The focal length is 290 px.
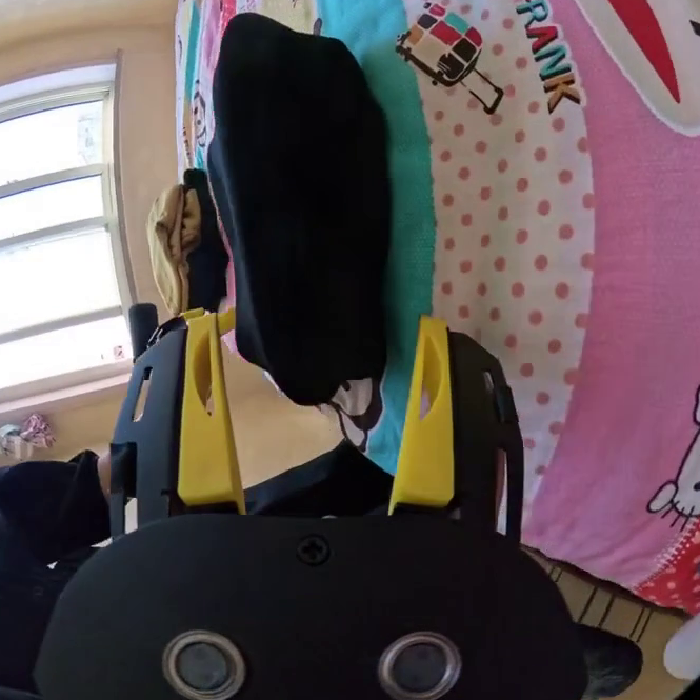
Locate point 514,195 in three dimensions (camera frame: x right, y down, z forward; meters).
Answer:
(0.090, -0.079, 0.131)

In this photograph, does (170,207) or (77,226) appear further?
(77,226)

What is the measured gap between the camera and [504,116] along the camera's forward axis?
0.381 feet

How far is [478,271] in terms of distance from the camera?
16.3 centimetres

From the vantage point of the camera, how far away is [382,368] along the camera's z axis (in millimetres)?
233

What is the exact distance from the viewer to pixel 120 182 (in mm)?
922

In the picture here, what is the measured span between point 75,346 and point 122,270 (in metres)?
0.503

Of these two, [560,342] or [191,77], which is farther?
[191,77]

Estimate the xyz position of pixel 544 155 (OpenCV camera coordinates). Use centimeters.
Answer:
(10.2, -9.3, 11.0)

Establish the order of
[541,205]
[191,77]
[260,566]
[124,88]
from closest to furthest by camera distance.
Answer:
1. [260,566]
2. [541,205]
3. [191,77]
4. [124,88]

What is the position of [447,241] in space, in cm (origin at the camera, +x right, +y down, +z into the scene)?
(6.3, -6.6, 17.3)

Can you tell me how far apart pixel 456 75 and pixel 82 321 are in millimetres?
1758

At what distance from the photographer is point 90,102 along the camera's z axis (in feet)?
2.535

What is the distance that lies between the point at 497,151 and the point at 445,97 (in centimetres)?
5.0

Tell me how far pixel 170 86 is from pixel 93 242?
892mm

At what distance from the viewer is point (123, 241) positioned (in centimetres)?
102.8

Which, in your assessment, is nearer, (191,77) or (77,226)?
(191,77)

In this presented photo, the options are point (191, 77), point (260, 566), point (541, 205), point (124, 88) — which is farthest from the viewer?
point (124, 88)

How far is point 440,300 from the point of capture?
7.51 inches

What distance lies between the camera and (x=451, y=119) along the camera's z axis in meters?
0.139

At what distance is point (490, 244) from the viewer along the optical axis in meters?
0.152

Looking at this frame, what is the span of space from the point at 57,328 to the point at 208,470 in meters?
1.762

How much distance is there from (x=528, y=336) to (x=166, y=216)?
2.190 ft
